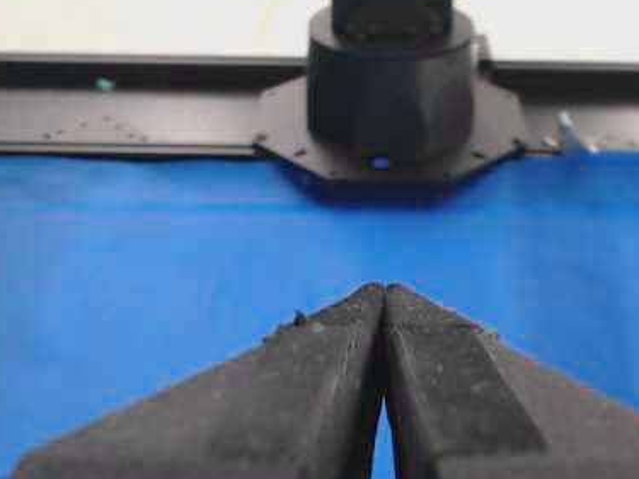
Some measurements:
Query: How far away from the viewer does the point at (587, 162) sit?
A) 74.8 centimeters B) 110.6 centimeters
Result: A
Query: The point at (218, 459) — depth?
A) 22.9 centimeters B) 14.6 centimeters C) 5.9 centimeters D) 9.3 centimeters
Result: D
Query: What is the distance between the camera and the point at (210, 236)?
A) 70.6 centimeters B) 227.0 centimeters C) 126.6 centimeters D) 407.1 centimeters
Result: A
Query: Please tell me the depth of the point at (460, 183) as seen from the camera.
A) 74.4 centimeters B) 40.0 centimeters C) 21.5 centimeters
Result: A
